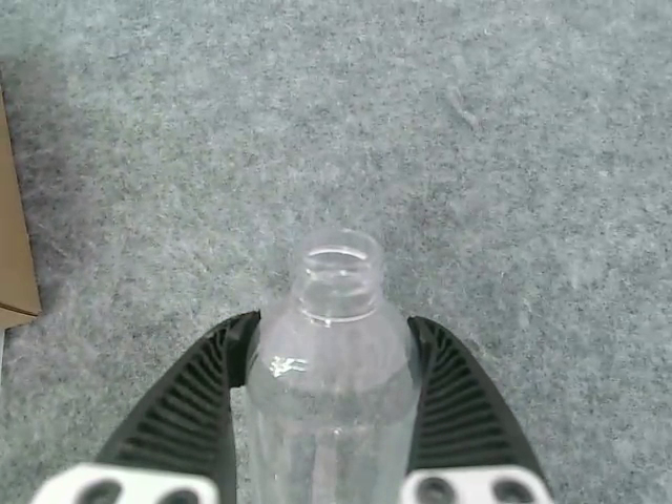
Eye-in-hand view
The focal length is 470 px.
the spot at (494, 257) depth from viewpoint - 9 in.
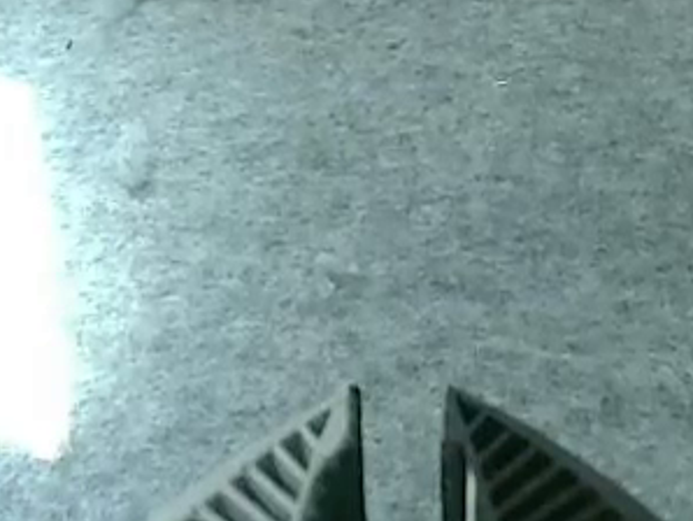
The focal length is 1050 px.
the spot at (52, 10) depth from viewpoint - 17 in.
